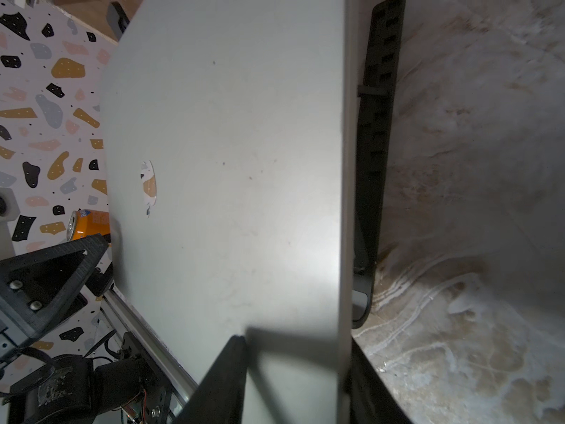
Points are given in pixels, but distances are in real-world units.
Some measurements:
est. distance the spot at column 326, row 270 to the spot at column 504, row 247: 15.2 cm
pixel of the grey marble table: column 508, row 184
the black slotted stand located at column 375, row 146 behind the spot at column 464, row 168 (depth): 3.7 cm
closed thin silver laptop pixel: column 221, row 146
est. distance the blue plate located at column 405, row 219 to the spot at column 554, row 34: blue plate not found
